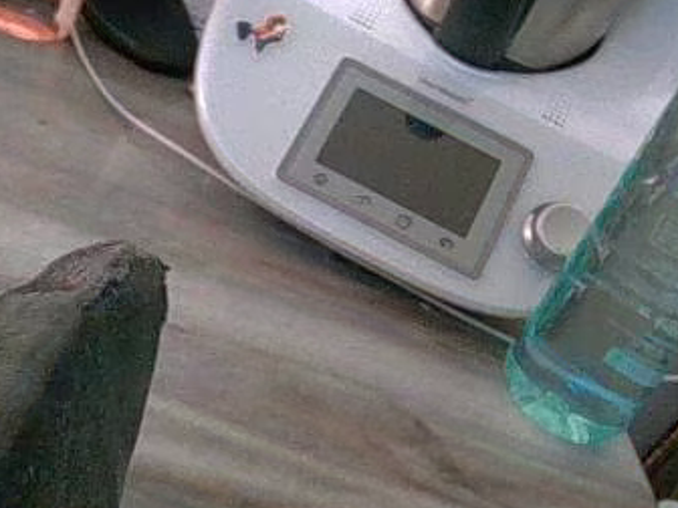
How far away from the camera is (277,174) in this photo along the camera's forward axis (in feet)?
1.45

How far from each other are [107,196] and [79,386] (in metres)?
0.35

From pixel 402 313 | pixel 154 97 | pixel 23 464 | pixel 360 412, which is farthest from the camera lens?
pixel 154 97

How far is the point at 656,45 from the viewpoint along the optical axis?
507 millimetres

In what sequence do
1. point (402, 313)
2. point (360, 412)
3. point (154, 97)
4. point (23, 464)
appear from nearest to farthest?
point (23, 464), point (360, 412), point (402, 313), point (154, 97)

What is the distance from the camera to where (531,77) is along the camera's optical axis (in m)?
0.48

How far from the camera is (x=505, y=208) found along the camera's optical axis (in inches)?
17.74

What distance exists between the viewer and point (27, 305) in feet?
0.25

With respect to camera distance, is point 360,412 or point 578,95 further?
point 578,95

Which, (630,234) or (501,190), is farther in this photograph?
(501,190)

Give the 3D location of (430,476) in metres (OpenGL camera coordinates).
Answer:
(0.037, -0.089, -0.329)

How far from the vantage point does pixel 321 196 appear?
0.44m

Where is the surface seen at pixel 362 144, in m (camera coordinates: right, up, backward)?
(0.013, 0.062, -0.451)

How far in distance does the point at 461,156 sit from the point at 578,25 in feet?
0.37

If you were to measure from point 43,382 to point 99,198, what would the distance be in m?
0.35

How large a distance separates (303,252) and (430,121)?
0.10 m

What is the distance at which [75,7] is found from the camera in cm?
56.9

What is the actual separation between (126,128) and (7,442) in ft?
1.50

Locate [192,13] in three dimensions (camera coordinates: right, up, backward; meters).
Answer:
(-0.113, 0.188, -0.625)

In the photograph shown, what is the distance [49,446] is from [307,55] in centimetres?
41.5

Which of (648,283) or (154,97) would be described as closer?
(648,283)

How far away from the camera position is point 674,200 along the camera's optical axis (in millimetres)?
354

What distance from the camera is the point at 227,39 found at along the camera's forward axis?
0.46 metres
